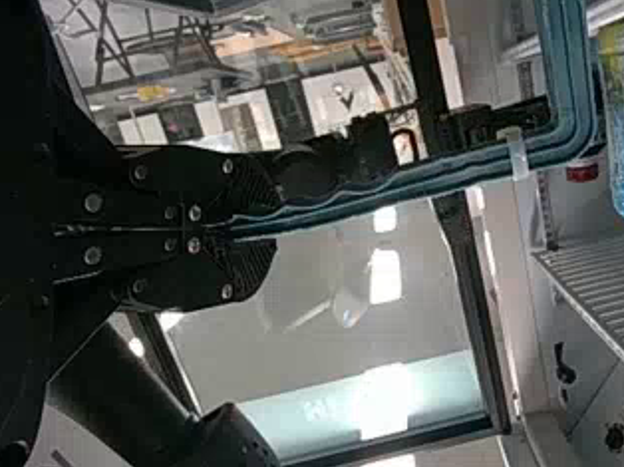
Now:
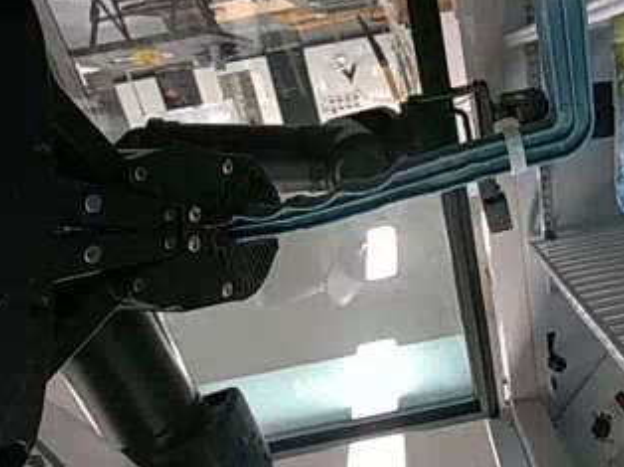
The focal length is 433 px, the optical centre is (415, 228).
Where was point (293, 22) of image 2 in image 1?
[291, 55]
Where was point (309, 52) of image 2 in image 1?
[307, 83]
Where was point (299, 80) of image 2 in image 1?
[298, 110]
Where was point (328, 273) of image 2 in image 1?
[334, 296]
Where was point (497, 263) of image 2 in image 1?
[501, 276]
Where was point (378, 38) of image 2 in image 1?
[374, 67]
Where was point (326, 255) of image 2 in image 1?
[332, 279]
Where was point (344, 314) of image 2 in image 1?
[351, 336]
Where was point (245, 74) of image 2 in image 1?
[245, 106]
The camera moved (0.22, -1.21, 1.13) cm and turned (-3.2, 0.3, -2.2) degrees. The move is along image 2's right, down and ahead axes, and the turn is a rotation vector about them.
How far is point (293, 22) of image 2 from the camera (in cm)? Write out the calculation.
In image 1: (291, 55)
Lens distortion: small
Without the rotation = (291, 55) rotated by (3.2, -0.3, 2.2) degrees = (293, 21)
Parallax in y = 21 - 22 = -1 px, too small to triangulate
Depth by eye ≈ 62.0 cm
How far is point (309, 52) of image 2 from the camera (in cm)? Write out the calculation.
In image 1: (307, 83)
Lens distortion: small
Without the rotation = (307, 83) rotated by (3.2, -0.3, 2.2) degrees = (309, 51)
Parallax in y = 51 - 52 = -1 px, too small to triangulate
Depth by eye ≈ 63.4 cm
